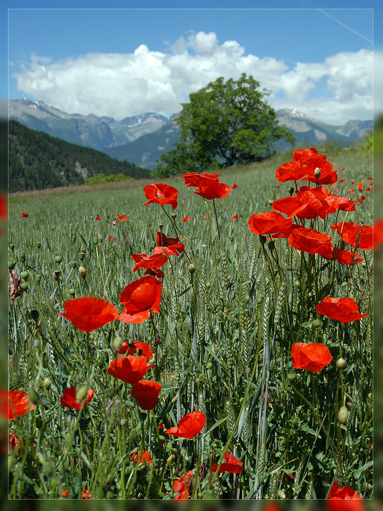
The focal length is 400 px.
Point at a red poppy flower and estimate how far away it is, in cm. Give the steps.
Location: (89, 312)
Opposite edges: (58, 312), (118, 314)
Span in pixels = sqrt((118 - 58)^2 + (314 - 312)^2) = 60 px
Physical span ≈ 7.5 cm
Distance from the camera = focal length * physical span / span in pixels = 400 * 7.5 / 60 = 50.0 cm
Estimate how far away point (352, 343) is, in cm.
54.4
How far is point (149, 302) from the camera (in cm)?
52.3
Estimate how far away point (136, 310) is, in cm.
52.4
